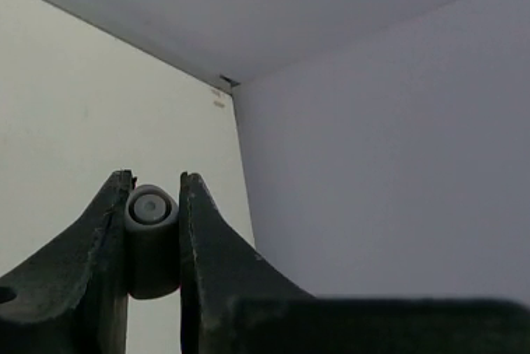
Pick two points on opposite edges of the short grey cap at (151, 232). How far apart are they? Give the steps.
Real size ≈ 2.5 cm
Opposite edges: (150, 185), (153, 298)
Size in the image = √((153 - 150)² + (298 - 185)²) = 113 px
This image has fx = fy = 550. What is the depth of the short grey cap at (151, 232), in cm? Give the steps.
Distance from the camera = focal length · real size / size in the image = 550 · 2.5 / 113 = 12.2 cm
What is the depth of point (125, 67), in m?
0.666
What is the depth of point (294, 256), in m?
0.809
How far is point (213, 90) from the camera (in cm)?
83.6
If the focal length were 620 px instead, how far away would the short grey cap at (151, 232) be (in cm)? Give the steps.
Distance from the camera = focal length · real size / size in the image = 620 · 2.5 / 113 = 13.7 cm
